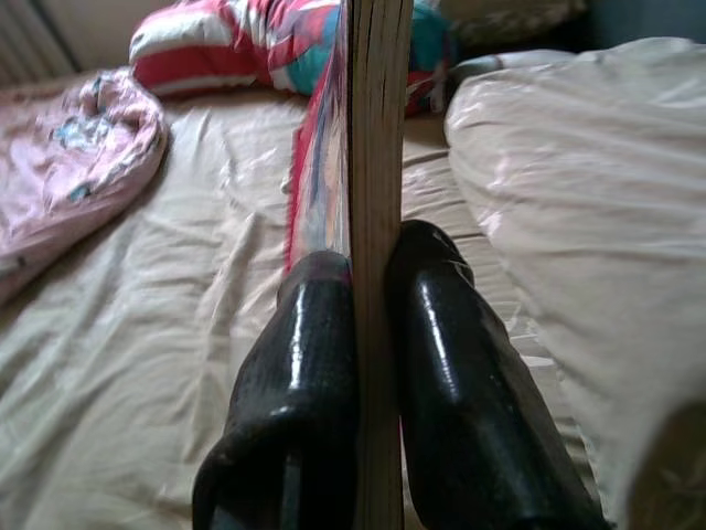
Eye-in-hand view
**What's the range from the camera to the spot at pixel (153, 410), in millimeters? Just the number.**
413

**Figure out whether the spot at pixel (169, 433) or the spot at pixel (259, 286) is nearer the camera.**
spot at pixel (169, 433)

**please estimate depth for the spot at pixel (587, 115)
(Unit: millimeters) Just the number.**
481

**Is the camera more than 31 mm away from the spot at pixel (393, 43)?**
yes

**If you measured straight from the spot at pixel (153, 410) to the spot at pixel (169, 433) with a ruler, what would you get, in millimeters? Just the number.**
34

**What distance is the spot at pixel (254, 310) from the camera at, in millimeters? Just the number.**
490

